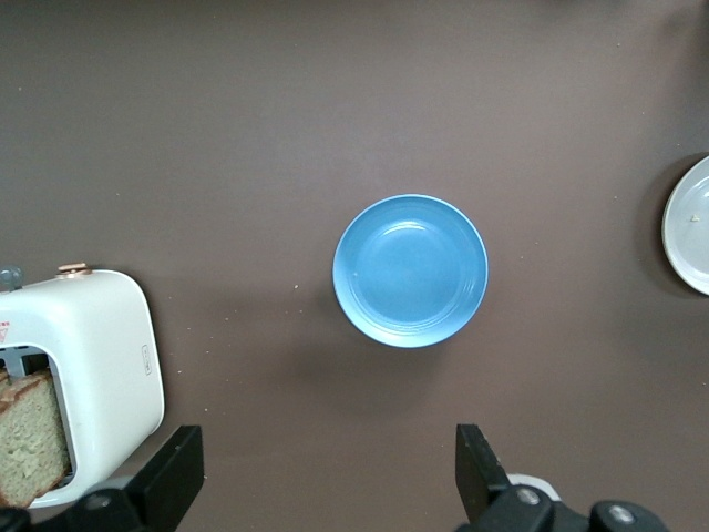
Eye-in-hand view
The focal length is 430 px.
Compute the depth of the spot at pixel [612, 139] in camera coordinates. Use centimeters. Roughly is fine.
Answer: approx. 56 centimeters
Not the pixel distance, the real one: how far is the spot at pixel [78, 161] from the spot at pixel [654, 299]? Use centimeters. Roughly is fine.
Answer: approx. 79 centimeters
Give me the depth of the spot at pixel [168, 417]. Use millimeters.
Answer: approx. 592 millimeters
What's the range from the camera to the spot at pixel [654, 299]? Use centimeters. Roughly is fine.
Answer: approx. 59 centimeters
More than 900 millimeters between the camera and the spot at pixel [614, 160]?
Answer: no
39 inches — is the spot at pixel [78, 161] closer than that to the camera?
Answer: yes
